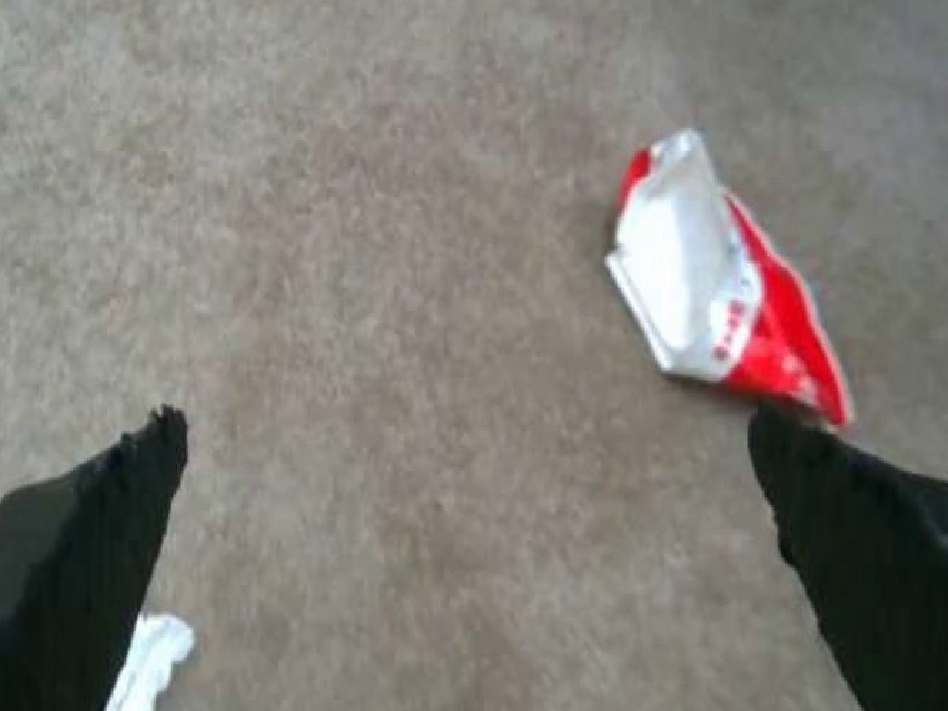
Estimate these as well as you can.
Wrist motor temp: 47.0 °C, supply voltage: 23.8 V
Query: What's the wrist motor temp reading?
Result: The wrist motor temp is 47.0 °C.
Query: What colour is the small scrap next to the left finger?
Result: White
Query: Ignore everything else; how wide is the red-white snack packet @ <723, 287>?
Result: 98 millimetres
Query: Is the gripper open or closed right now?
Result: It's open, with the fingers well apart.
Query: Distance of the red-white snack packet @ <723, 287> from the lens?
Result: 361 millimetres
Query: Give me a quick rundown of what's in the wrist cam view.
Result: A crumpled red and white packet or carton is lying on a mottled grey-brown floor, toward the upper right. Dark gripper fingers come in from the left and right edges, and a small white scrap is partly hidden by the left one. The image is fairly blurry.
